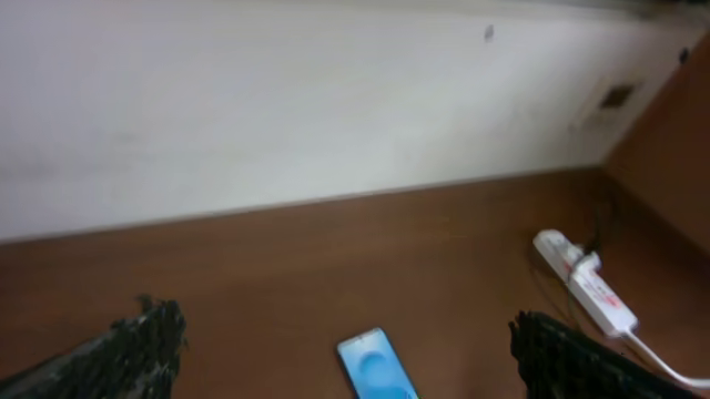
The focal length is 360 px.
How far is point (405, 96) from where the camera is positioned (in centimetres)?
60.2

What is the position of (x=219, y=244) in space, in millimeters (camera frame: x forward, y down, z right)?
(593, 73, -225)

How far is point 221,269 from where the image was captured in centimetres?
56.1

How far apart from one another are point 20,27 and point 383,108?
1.502 ft

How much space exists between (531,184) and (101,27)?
870 millimetres

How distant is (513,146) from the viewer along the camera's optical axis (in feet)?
2.645

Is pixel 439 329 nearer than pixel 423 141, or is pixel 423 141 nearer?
pixel 439 329

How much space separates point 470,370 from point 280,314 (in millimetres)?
288

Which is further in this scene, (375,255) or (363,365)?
(375,255)

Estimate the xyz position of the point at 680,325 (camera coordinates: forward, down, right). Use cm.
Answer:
(64.4, 22.6, 58.7)

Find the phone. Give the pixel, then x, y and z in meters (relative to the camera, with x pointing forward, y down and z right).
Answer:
(379, 369), at (0.487, 0.230, 0.033)

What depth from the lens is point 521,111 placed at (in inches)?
28.74

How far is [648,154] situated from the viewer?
0.891 metres

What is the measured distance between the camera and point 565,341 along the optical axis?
7.6 cm

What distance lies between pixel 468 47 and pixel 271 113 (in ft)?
1.083

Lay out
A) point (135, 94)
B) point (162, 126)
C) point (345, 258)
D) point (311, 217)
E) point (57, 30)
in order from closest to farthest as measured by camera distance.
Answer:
1. point (57, 30)
2. point (135, 94)
3. point (162, 126)
4. point (345, 258)
5. point (311, 217)

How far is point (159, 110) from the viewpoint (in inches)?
18.82

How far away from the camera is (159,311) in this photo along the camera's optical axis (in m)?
0.089
